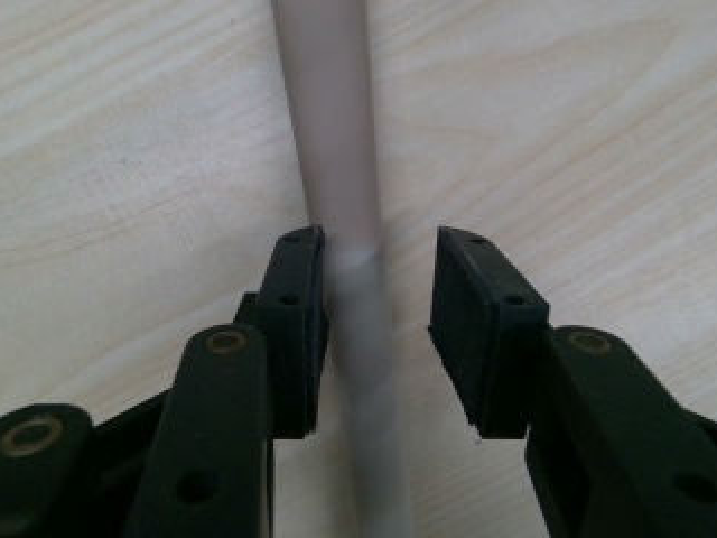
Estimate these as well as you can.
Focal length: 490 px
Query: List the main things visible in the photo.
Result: Black gripper, long pale rod-like object
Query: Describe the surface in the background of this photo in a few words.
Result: Pale wood-grain surface
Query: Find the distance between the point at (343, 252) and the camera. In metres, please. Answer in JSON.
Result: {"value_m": 0.105}
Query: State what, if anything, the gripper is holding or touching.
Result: Not gripping anything; its open jaws are around a pale rod-like object, perhaps touching it on the left
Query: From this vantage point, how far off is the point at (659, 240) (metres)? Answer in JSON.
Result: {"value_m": 0.126}
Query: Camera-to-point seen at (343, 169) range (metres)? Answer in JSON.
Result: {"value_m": 0.104}
